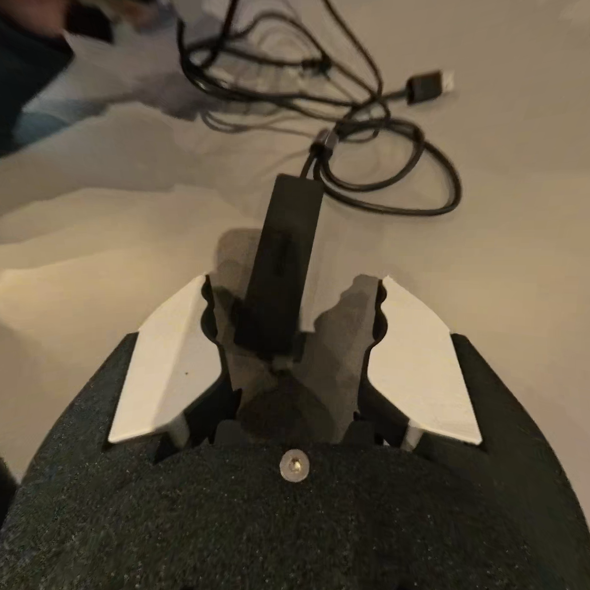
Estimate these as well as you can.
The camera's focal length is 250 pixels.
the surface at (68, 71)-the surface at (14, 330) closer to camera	the surface at (14, 330)
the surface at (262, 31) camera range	7.8 in
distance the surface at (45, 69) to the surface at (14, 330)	5.7 in
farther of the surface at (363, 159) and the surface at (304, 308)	the surface at (363, 159)
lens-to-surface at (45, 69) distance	5.5 in
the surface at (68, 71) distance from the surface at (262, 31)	5.8 in
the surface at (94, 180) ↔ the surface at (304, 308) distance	6.2 in
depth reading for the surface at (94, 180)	6.2 in
